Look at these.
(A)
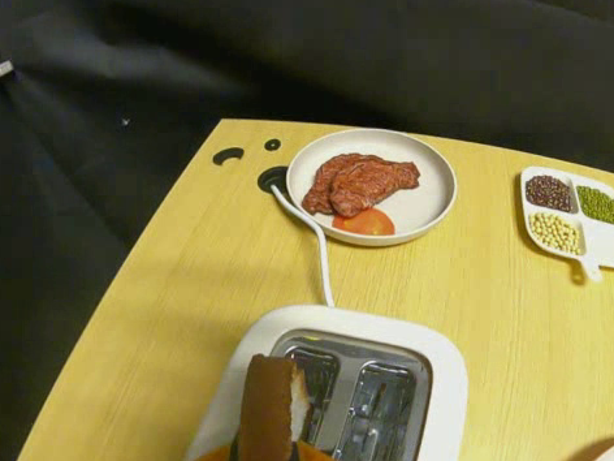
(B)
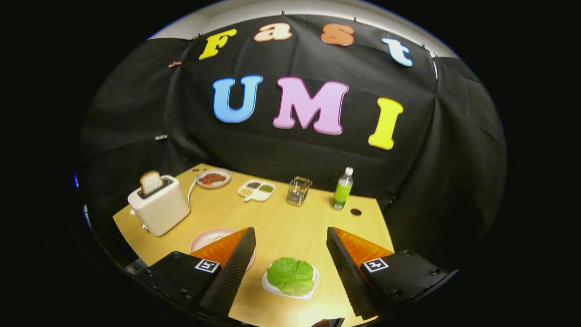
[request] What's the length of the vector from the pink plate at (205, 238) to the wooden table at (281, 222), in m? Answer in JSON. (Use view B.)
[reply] {"result_m": 0.282}
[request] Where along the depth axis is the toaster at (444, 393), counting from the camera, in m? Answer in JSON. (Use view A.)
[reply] {"result_m": 0.182}
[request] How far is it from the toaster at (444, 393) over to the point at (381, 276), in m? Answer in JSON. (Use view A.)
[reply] {"result_m": 0.257}
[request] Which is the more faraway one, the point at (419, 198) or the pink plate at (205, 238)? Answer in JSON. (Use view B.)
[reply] {"result": "point at (419, 198)"}
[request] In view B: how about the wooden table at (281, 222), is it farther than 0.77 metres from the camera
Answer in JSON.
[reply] {"result": false}
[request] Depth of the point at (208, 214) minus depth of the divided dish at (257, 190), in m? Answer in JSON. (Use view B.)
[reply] {"result_m": -0.195}
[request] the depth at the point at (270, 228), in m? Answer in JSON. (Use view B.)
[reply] {"result_m": 0.484}
